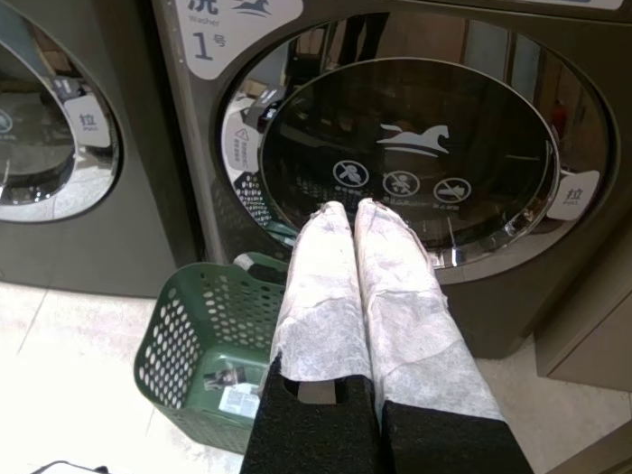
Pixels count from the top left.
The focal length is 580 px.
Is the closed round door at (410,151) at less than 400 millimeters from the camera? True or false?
false
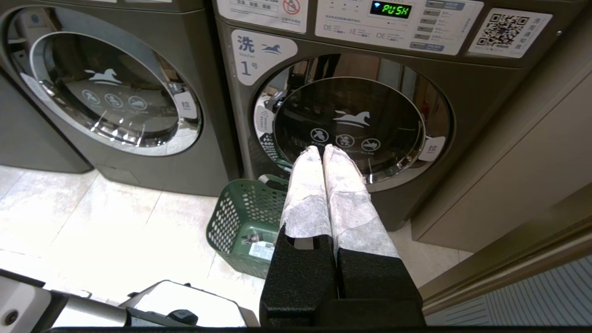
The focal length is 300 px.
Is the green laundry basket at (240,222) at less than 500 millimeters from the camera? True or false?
false
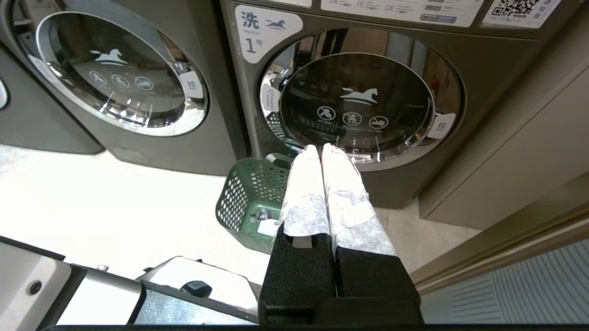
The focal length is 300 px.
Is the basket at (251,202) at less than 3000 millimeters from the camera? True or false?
true
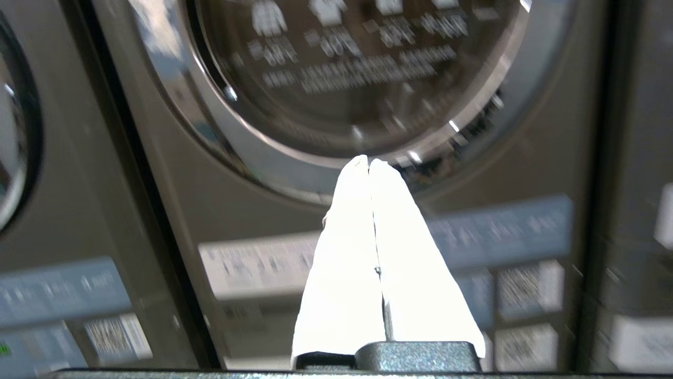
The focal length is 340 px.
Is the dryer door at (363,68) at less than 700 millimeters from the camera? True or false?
true
